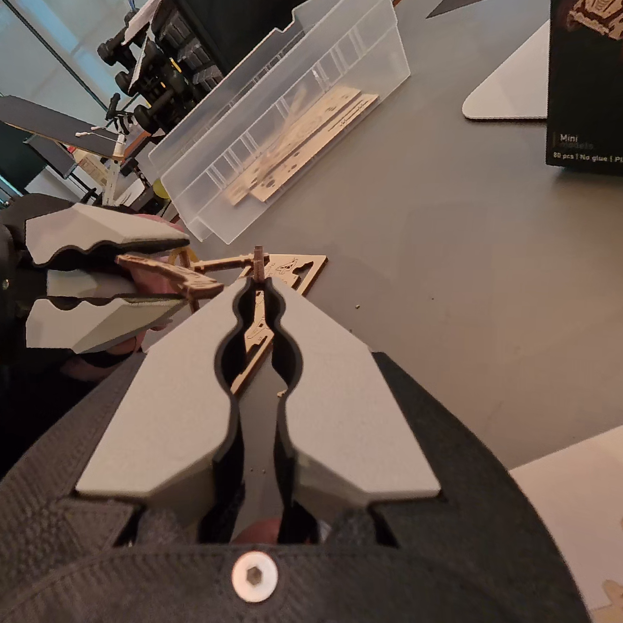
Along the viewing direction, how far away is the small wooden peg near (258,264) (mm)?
146 mm

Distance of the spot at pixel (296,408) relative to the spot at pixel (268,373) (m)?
0.175 m

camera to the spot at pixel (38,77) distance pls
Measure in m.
3.702 m

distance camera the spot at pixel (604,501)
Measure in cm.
10.5 cm

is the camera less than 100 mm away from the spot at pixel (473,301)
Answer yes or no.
no

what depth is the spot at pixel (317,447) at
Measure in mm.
71 mm

